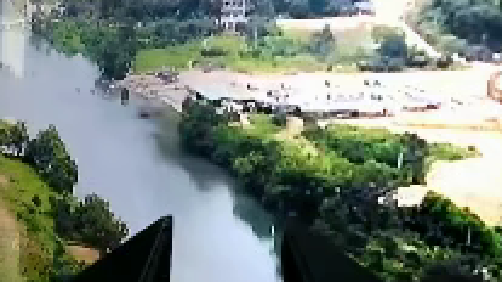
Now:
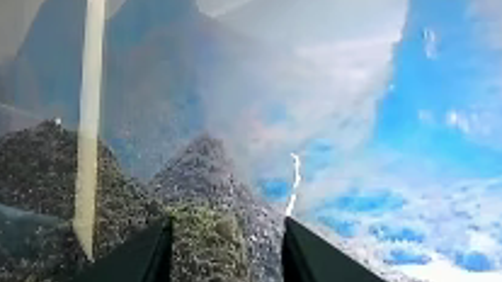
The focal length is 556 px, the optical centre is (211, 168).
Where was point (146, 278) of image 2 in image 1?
on the gripper
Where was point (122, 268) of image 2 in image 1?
on the gripper
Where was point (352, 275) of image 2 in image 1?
on the gripper
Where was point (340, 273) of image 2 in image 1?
on the gripper
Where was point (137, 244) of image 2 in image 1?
on the gripper
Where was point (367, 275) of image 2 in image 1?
on the gripper
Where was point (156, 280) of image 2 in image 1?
on the gripper
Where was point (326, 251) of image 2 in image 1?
on the gripper
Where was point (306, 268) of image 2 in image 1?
on the gripper
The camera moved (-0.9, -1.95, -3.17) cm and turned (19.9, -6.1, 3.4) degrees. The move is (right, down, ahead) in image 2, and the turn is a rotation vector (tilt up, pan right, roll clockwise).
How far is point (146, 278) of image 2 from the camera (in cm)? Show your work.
In image 1: it moves with the camera, so can't triangulate
Depth ≈ 13.1 cm
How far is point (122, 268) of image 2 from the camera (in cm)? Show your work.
In image 1: it moves with the camera, so can't triangulate
Depth ≈ 12.7 cm
